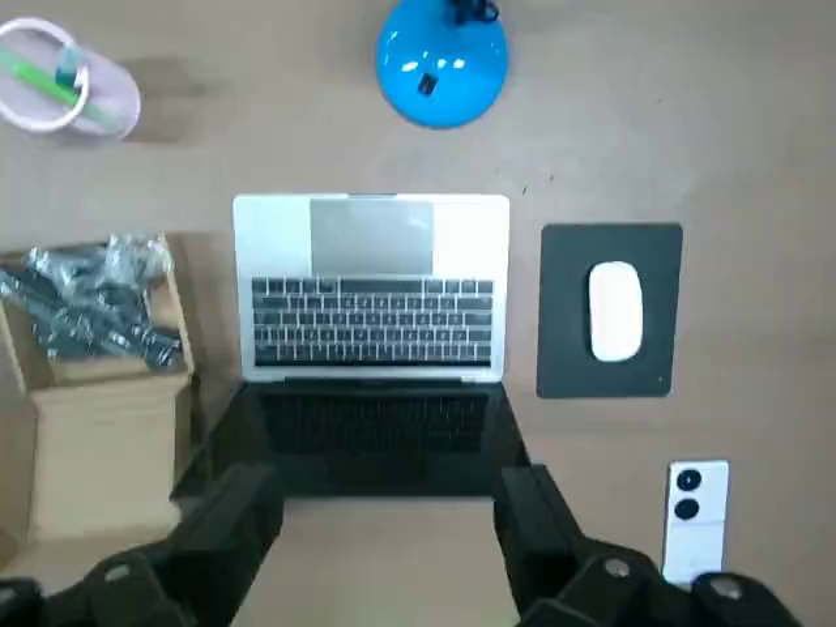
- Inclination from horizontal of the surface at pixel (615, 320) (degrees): 4
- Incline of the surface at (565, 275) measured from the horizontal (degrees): 1
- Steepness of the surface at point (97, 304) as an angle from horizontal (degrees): 21
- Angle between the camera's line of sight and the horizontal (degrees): 80
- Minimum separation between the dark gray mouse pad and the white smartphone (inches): 3
